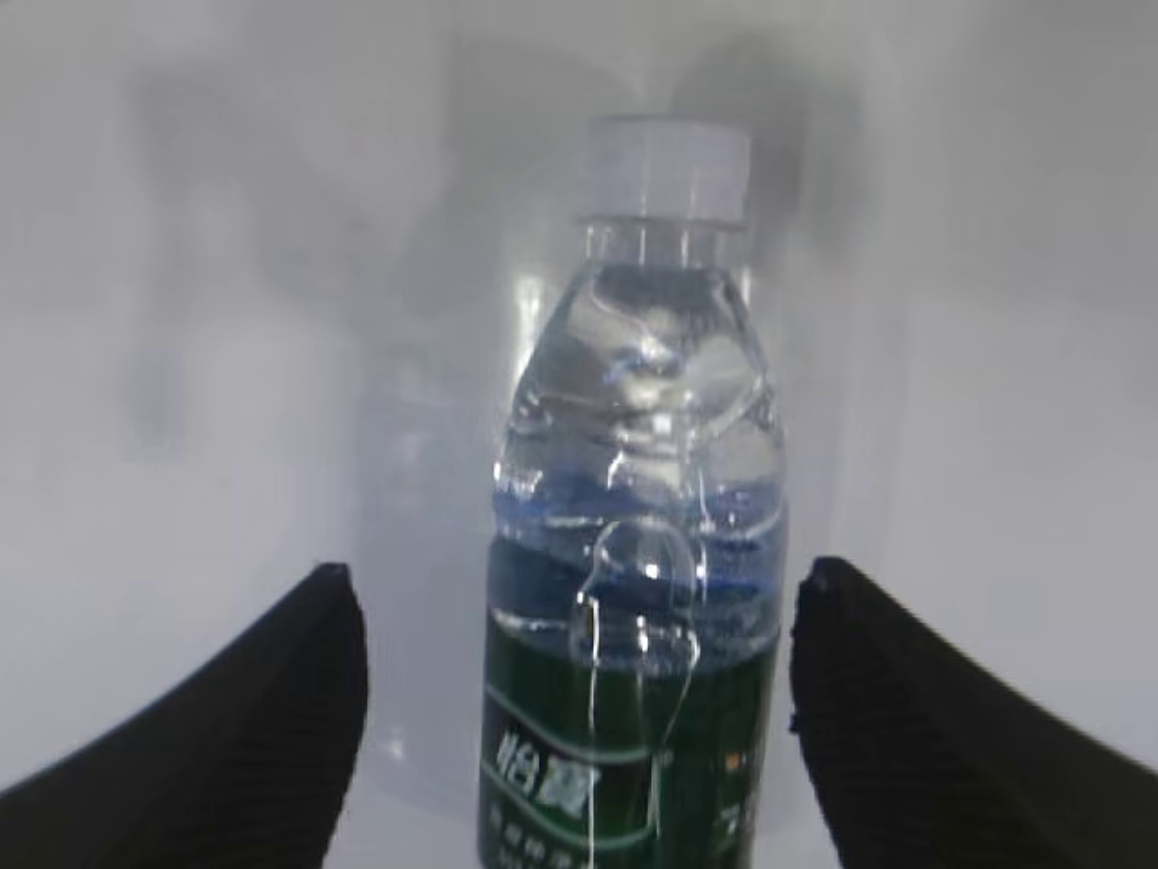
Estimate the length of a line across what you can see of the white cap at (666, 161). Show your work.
Actual size ≈ 1.7 cm
Endpoints: (664, 218), (669, 119)
Size in pixels = sqrt((669 - 664)^2 + (218 - 119)^2) = 99 px
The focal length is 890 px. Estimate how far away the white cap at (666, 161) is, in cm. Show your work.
Depth = focal length * actual size / size in pixels = 890 * 1.7 / 99 = 15.3 cm
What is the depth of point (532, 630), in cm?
16.8
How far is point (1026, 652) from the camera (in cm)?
21.7
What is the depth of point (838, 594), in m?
0.10
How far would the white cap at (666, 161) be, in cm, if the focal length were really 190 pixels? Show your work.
Depth = focal length * actual size / size in pixels = 190 * 1.7 / 99 = 3.3 cm
